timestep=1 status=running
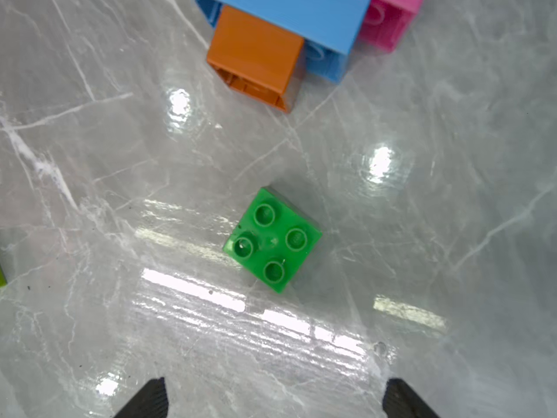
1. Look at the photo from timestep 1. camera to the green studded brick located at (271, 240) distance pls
That's 4.9 inches.
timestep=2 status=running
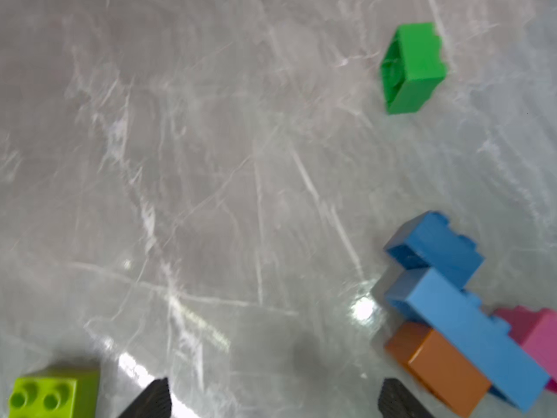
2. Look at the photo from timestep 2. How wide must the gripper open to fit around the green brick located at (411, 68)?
Something like 1.5 inches.
